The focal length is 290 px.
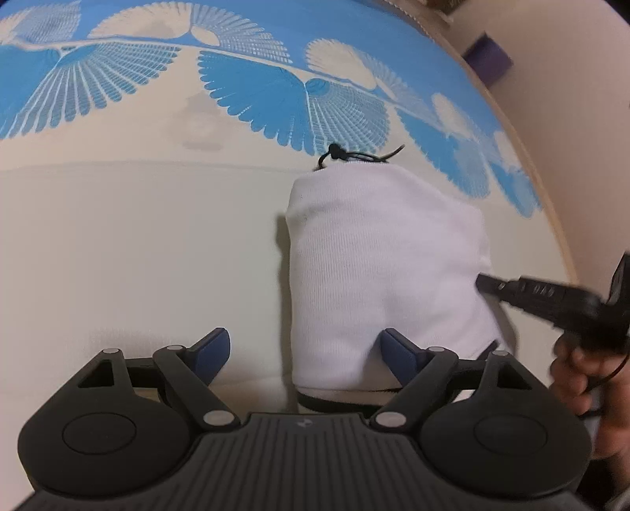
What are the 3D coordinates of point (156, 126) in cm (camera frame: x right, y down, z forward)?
(-12.5, -11.3, 20.0)

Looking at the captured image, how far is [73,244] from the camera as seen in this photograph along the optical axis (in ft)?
0.443

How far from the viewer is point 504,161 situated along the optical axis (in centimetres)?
63.5

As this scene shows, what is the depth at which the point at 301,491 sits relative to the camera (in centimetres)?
4.0

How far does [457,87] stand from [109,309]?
98.2 cm

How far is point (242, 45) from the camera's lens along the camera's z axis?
0.299 metres

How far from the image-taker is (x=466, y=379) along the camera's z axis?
0.271ft

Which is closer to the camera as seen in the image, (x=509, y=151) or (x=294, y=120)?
(x=294, y=120)

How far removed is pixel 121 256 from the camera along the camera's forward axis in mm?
151

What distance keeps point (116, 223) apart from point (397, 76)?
559 millimetres

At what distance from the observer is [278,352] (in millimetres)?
179

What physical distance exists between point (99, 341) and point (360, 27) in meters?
0.759

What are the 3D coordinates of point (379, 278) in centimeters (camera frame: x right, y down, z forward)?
(3.9, 0.8, 15.5)

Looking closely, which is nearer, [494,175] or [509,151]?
[494,175]

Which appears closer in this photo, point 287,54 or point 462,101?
point 287,54

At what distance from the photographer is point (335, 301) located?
0.497ft

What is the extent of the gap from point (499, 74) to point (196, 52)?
4.714 ft

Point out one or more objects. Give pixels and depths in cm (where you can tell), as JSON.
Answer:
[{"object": "white garment", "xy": [386, 267], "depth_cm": 15.6}, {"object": "black cord", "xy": [354, 155]}]
